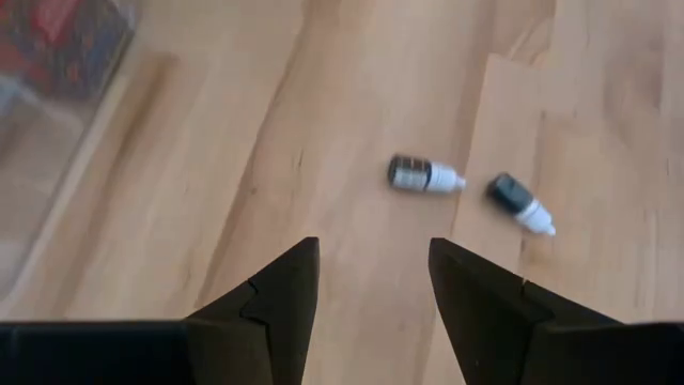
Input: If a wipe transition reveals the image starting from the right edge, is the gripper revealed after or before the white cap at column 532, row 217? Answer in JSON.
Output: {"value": "after"}
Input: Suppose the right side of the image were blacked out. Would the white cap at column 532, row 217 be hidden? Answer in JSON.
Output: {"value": "yes"}
